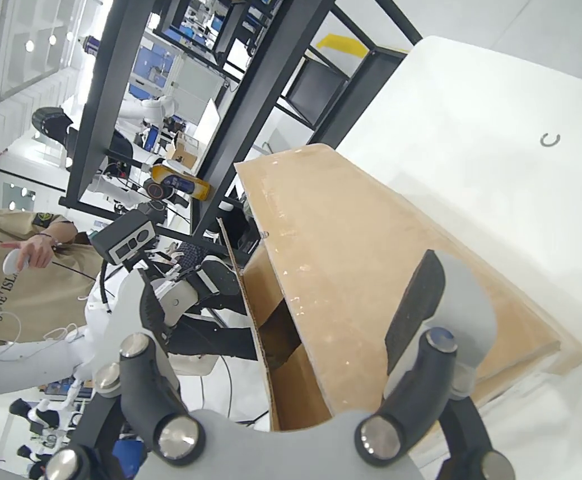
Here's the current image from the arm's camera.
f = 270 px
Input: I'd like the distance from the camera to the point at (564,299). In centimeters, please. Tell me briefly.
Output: The camera is separated from the point at (564,299) by 23.6 cm.
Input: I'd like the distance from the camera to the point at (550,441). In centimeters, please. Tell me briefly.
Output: The camera is separated from the point at (550,441) by 21.3 cm.
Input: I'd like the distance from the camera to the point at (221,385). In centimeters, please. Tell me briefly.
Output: The camera is separated from the point at (221,385) by 143.4 cm.
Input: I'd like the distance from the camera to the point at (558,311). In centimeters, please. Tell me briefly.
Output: The camera is separated from the point at (558,311) by 23.7 cm.
